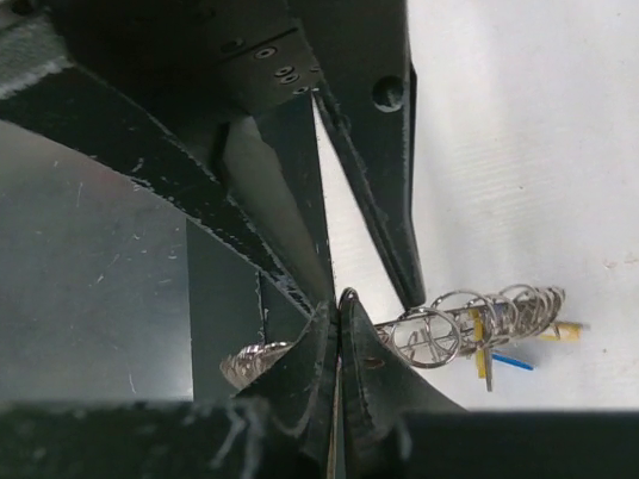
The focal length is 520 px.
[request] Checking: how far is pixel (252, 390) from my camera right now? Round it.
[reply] 8 centimeters.
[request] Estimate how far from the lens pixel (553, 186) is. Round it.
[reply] 34 centimeters.
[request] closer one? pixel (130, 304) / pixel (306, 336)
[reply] Pixel (306, 336).
